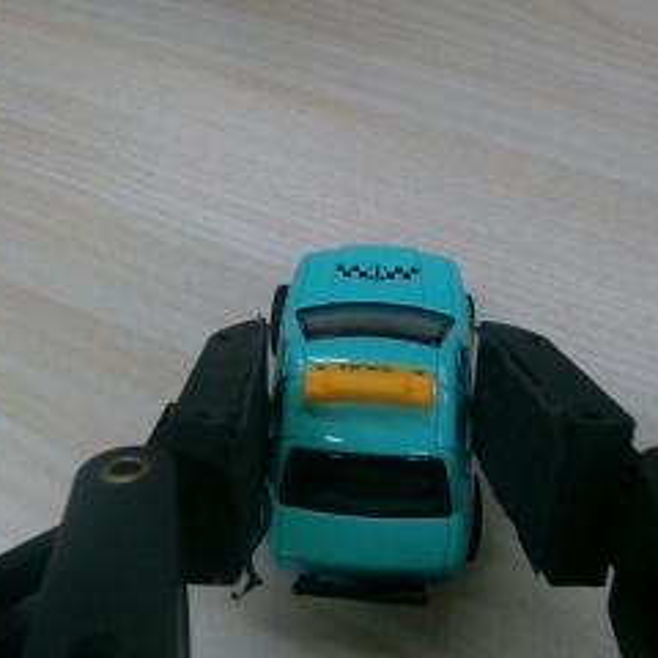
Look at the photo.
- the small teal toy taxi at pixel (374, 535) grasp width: 29 millimetres.
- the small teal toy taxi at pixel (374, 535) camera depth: 84 millimetres.
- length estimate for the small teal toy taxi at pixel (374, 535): 56 millimetres.
